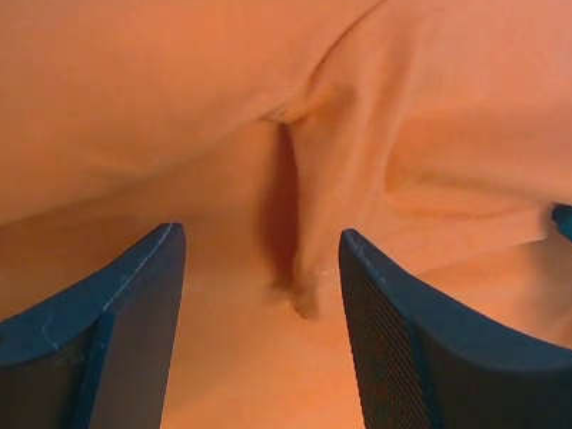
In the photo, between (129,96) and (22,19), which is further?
(129,96)

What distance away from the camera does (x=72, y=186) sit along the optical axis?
14.2 cm

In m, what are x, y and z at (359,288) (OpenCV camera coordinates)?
(0.015, 0.015, 0.116)

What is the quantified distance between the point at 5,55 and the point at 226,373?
0.397 feet

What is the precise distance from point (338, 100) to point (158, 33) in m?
0.063

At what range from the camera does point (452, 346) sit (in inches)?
2.84

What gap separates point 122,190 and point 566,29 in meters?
0.198

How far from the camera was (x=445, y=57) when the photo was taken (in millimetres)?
203

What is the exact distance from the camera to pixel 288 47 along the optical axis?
0.160m

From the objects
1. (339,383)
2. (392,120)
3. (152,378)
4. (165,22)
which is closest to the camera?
(152,378)

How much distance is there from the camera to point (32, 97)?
0.421 feet

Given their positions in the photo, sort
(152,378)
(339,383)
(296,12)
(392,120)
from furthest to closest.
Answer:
(339,383) → (392,120) → (296,12) → (152,378)

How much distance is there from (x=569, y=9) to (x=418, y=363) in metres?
0.217

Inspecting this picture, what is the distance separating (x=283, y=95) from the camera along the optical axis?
0.529 ft

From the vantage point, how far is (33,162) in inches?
5.29

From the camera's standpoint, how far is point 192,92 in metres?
0.149

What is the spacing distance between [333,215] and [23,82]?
0.341ft

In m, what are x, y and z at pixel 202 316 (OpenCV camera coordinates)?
(-0.026, 0.032, 0.178)

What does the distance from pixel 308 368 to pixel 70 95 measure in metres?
0.132

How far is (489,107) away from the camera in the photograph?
223mm

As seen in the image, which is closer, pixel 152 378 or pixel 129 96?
pixel 152 378

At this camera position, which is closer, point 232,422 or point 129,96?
point 129,96

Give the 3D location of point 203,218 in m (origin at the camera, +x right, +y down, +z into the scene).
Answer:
(-0.025, 0.001, 0.168)
